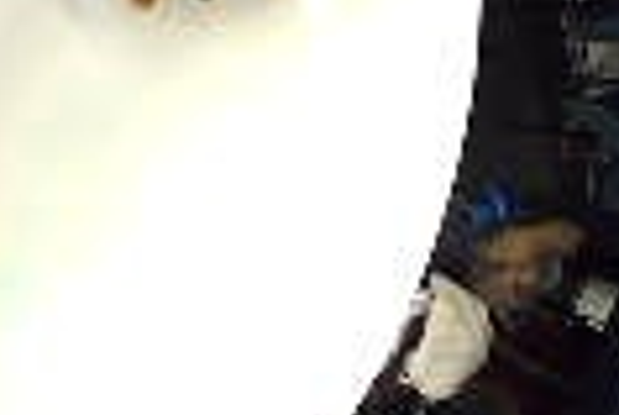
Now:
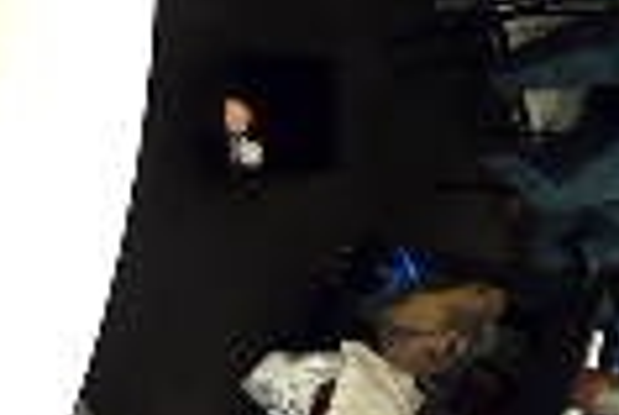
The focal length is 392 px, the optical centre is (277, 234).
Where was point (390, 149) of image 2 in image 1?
hidden
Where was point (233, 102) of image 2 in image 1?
hidden
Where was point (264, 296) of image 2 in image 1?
hidden
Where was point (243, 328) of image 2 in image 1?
hidden
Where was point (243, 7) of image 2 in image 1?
out of view
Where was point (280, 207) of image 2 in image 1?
hidden
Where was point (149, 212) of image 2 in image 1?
hidden
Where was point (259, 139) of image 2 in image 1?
hidden
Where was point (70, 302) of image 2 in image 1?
[417, 220]
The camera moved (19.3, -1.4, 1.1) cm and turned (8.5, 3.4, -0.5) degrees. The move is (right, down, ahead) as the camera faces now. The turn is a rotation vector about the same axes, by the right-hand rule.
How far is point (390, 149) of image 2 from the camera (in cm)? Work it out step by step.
Match in image 1: hidden, so can't triangulate
Depth by eye ≈ 137.5 cm
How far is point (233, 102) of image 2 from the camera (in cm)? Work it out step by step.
Match in image 1: hidden, so can't triangulate
Depth by eye ≈ 96.6 cm
